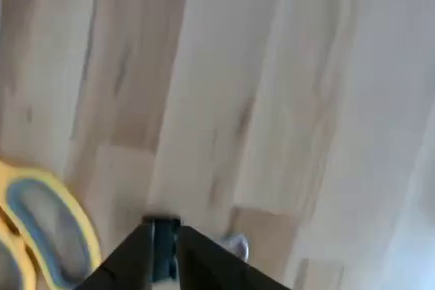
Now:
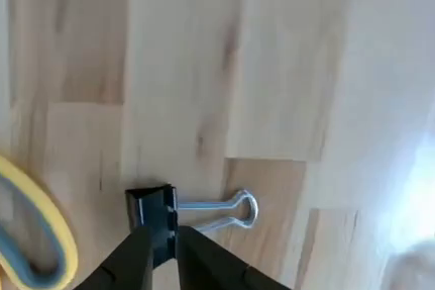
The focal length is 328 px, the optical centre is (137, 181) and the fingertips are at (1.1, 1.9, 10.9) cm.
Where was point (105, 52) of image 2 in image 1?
[149, 110]
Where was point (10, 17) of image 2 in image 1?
[83, 79]
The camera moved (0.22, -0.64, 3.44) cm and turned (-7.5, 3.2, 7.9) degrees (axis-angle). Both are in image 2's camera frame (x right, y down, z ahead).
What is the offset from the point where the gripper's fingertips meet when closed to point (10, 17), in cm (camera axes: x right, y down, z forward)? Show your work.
Same point in image 1: (83, 79)
Lens distortion: small
Corrected for the turn = (83, 79) rotated by (7.5, -3.2, -7.9) degrees = (43, 39)
Parallax in x = 43 - 10 = 33 px
Pixels from centre = 43 - 137 = -94 px
Depth = (focal length * move right - pixels from centre * move ahead) / parallax = (328 * 0.22 - (-94) * 3.44) / 33 = (72.16 - (-323.36)) / 33 = 395.52 / 33 = 12.0 cm
Right of the camera = (x - centre x) * depth / focal length = (10 - 137) * 12.0 / 328 = -4.6 cm
Down from the camera = (y - centre y) * depth / focal length = (17 - 181) * 12.0 / 328 = -6.0 cm
From the fingertips = (right, down, depth) - fingertips = (-4.6, -6.0, 12.0) - (1.1, 1.9, 10.9) = (-5.7, -7.9, 1.1) cm
Would the fingertips close on that exact spot? no
